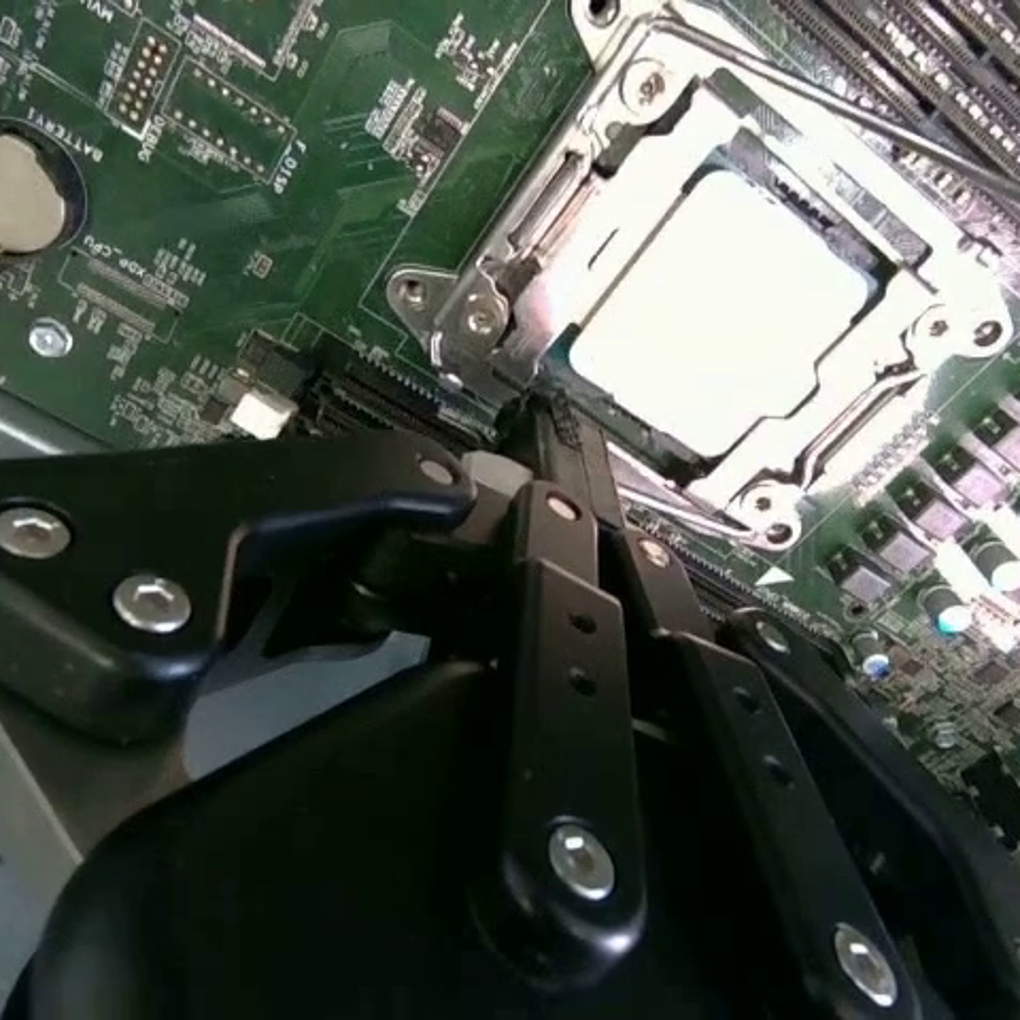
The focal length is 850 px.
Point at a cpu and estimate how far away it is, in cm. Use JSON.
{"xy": [732, 298], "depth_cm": 15.0}
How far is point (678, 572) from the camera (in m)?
0.126
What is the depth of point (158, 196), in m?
0.148
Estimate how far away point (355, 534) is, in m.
0.104
